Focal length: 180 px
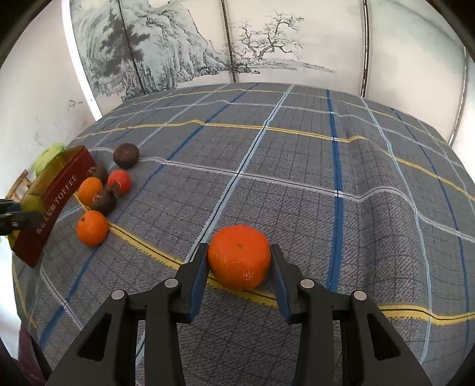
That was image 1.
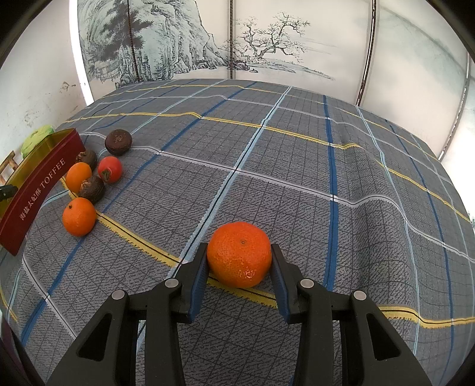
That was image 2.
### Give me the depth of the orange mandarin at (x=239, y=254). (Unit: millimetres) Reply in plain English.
The orange mandarin at (x=239, y=254) sits about 98 mm away.

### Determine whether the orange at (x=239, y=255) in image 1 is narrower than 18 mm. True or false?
false

